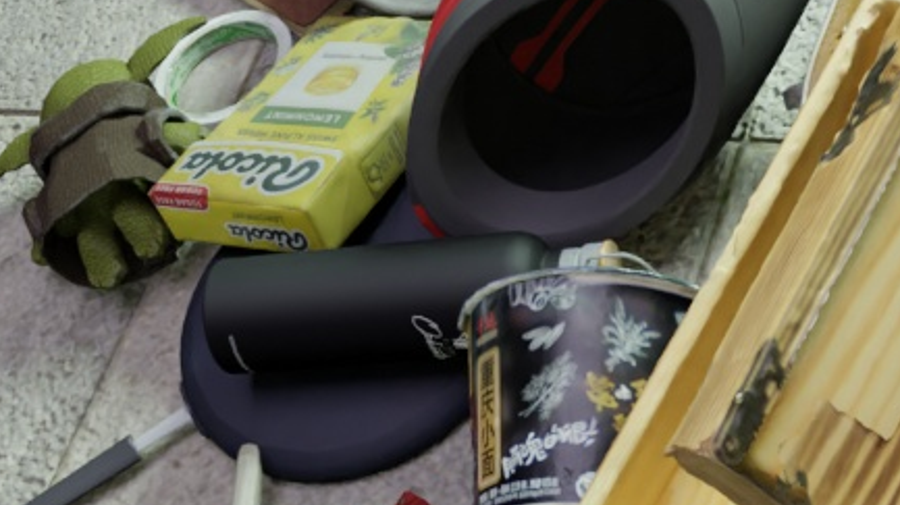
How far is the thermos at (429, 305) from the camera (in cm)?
96.4
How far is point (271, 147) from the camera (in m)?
1.054
